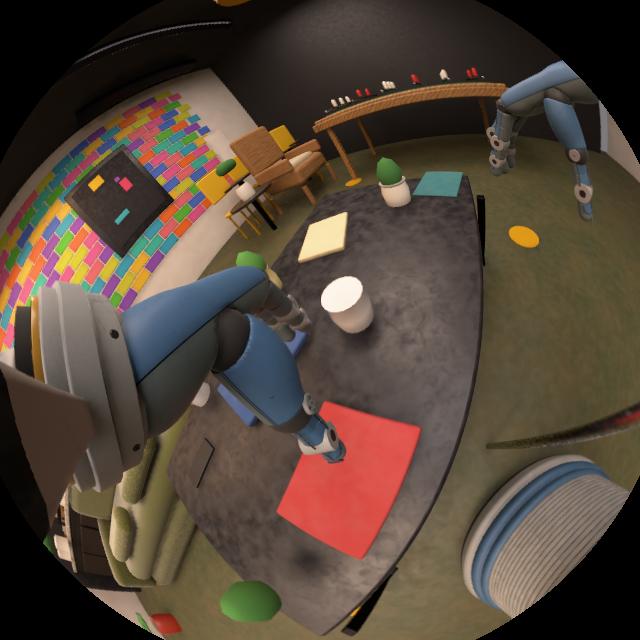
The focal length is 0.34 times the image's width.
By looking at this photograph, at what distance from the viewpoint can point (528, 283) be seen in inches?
28.26

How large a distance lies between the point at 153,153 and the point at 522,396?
15.695ft

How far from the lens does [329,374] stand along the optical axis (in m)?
0.509

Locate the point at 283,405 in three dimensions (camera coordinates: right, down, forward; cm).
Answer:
(-2.3, 5.5, 12.8)

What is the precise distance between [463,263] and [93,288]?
12.402 ft

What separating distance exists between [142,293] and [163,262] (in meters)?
0.584

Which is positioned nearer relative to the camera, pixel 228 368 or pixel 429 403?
pixel 228 368

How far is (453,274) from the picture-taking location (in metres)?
0.480

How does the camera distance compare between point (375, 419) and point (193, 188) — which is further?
point (193, 188)

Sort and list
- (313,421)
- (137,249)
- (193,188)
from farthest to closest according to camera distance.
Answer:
(193,188), (137,249), (313,421)

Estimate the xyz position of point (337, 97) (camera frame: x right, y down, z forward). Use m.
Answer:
(0.310, -3.940, 2.316)

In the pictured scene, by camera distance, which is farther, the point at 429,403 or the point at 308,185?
the point at 308,185

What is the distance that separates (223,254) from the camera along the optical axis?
3.095 m

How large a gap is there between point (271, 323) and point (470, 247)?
58.1 cm

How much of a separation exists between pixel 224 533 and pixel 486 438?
93.2 centimetres

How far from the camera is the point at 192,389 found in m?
0.079

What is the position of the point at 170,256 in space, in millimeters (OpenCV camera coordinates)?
(-2359, -1002, 2711)

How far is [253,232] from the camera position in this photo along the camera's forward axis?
9.579 ft

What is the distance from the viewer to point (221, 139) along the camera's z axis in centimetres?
277.5

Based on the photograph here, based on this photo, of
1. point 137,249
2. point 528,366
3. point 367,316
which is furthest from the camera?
point 137,249

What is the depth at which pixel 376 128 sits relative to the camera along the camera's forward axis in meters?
2.674

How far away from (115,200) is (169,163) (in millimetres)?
1098

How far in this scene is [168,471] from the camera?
0.570 meters
